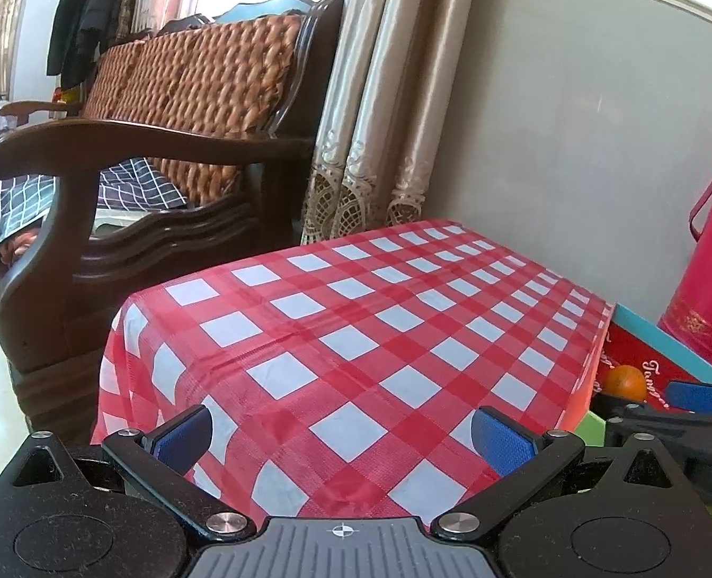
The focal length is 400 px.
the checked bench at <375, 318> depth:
321mm
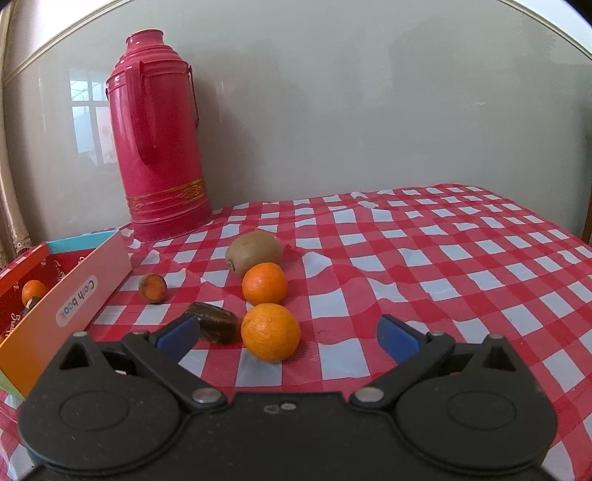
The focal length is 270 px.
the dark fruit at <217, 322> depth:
185mm
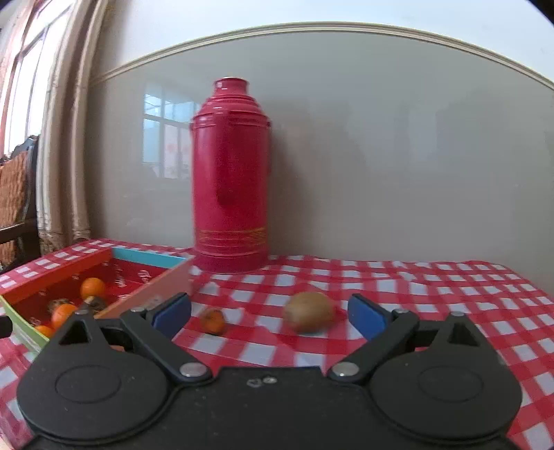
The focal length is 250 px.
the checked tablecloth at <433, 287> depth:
366mm
